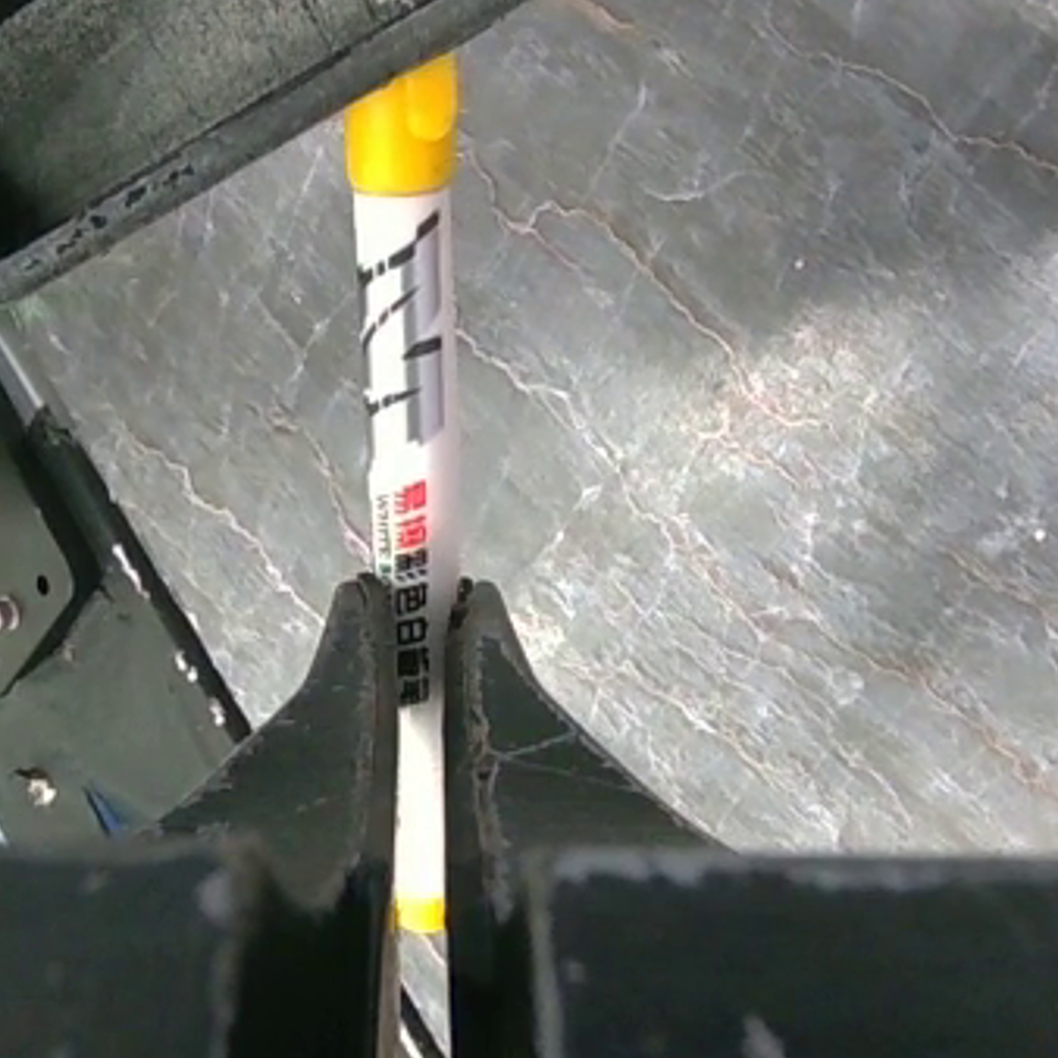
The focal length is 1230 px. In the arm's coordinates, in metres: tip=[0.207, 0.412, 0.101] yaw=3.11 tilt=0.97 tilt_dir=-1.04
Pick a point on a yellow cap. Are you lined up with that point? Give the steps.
Yellow cap: pixel (395, 129)
Where the gripper would land if lowered straight down: (732, 532)
Error right in the image: about 0.010 m, ignoring height (the point only appears left of the landing spot because of the viewpoint)
Error up in the image: about 0.055 m
Image right, in the arm's axes = (cos(yaw), sin(yaw)) = (cos(3.11), sin(3.11)) = (-1.000, 0.032)
Image up, in the arm's axes = (-sin(yaw), cos(yaw)) = (-0.032, -1.000)
Move = error right * image right + error up * image up = 0.010 * (-1.000, 0.032) + 0.055 * (-0.032, -1.000) = (-0.012, -0.055) m
Target = tip + move = (0.207, 0.412) + (-0.012, -0.055) = (0.195, 0.357) m
Length of the move = sqrt((-0.012)^2 + (-0.055)^2) = 0.056 m
Lined up (within 0.02 m)? 0.056 >= 0.02, so no
